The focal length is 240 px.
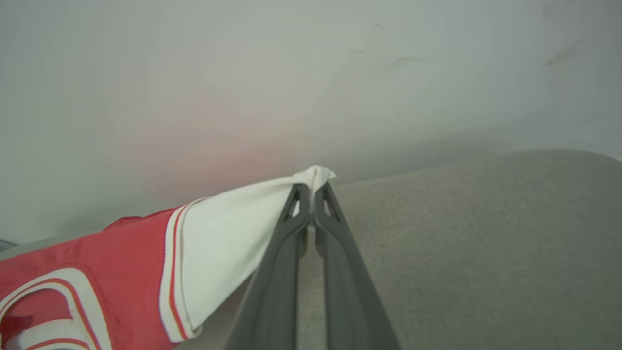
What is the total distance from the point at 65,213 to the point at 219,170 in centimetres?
42.8

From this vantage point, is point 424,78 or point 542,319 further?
point 424,78

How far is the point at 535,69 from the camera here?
0.312 metres

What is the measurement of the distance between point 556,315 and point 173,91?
447 millimetres

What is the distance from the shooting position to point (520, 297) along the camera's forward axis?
170 millimetres

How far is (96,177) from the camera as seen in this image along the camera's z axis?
17.28 inches

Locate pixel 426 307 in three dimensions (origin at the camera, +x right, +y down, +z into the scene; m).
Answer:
(0.094, 0.108, 0.183)

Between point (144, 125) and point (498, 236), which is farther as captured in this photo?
point (144, 125)

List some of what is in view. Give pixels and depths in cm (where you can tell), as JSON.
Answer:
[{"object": "garment", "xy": [219, 243]}, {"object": "pale wall", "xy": [291, 73], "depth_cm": 30.4}]

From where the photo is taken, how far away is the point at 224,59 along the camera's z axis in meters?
0.286

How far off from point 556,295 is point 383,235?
0.444ft

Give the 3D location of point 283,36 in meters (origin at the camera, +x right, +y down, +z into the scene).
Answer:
(-0.028, -0.156, 0.270)

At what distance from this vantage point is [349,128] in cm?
37.8

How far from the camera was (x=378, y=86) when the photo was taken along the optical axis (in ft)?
1.064

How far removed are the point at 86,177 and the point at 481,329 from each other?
62.3 centimetres

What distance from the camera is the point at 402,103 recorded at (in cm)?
34.7

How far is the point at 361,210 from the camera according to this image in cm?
25.6

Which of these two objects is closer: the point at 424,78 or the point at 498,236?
the point at 498,236
